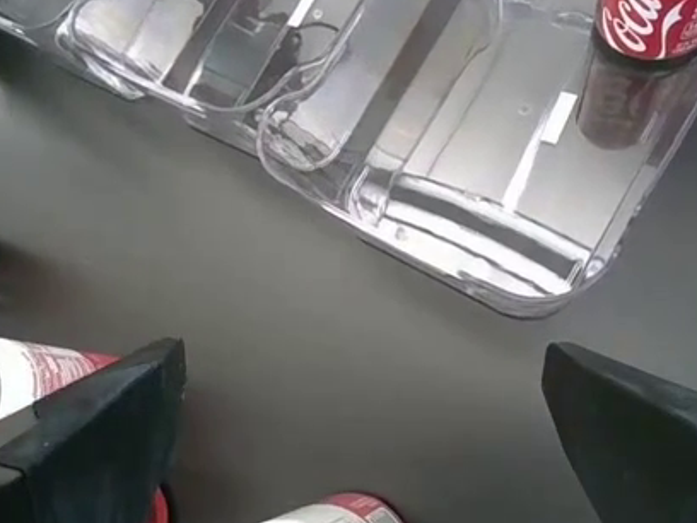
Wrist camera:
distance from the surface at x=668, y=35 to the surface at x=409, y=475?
Measured point to point, the surface at x=668, y=35 and the surface at x=409, y=475 are 274 millimetres apart.
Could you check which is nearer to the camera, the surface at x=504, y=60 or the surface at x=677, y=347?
Comparing the surface at x=504, y=60 and the surface at x=677, y=347, the smaller distance from the camera belongs to the surface at x=677, y=347.
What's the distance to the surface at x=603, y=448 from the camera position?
The camera is separated from the surface at x=603, y=448 by 91 millimetres.
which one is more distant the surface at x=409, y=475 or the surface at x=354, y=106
In this photo, of the surface at x=409, y=475 and the surface at x=354, y=106, the more distant one is the surface at x=354, y=106.
